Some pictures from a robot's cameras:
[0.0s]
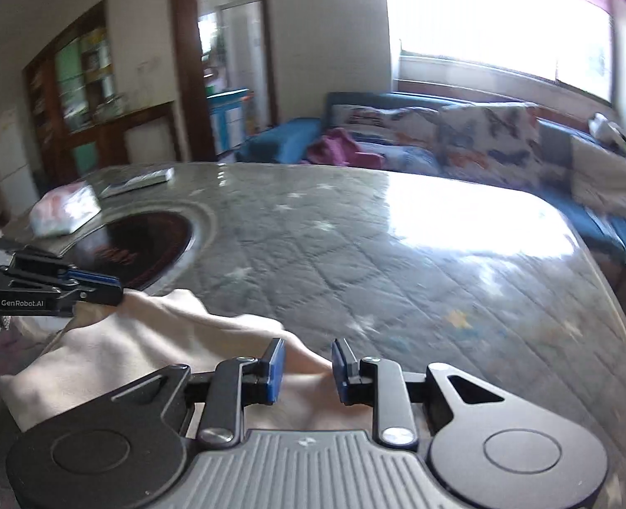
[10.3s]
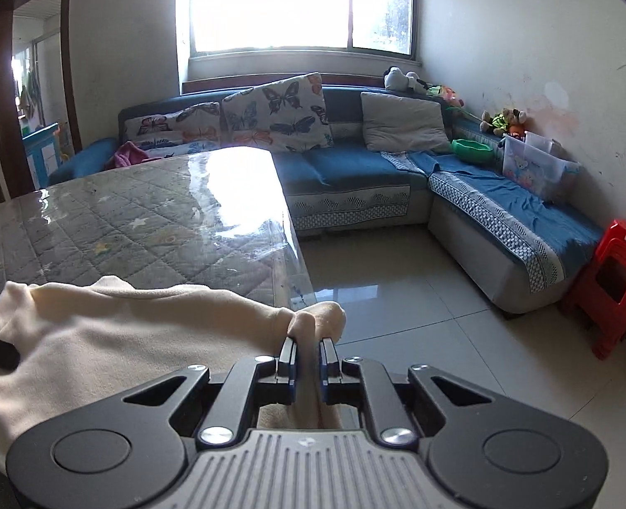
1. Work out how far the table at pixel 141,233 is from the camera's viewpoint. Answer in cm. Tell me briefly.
30.5 cm.
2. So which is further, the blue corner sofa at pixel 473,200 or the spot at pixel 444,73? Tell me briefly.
The farther one is the spot at pixel 444,73.
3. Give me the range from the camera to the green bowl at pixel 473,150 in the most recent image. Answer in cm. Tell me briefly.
About 157.6 cm.
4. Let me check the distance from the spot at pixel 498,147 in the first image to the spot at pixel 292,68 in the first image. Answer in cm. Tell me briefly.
Estimated: 137.7 cm.
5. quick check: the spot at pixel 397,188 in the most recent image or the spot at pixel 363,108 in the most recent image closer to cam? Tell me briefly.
That's the spot at pixel 397,188 in the most recent image.
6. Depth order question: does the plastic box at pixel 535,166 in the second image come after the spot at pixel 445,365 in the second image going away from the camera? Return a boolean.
True
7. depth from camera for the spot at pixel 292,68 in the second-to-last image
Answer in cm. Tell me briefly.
Maybe 179.2 cm.
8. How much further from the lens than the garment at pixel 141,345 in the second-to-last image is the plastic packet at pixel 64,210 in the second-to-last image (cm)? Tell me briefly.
That's about 19.3 cm.
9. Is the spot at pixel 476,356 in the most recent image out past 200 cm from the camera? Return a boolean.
False
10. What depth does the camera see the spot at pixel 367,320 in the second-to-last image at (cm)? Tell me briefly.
It's roughly 22.3 cm from the lens.
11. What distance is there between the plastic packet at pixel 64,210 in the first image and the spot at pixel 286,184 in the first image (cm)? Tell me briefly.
That's roughly 37.5 cm.
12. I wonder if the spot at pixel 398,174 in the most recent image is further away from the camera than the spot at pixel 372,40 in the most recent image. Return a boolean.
False
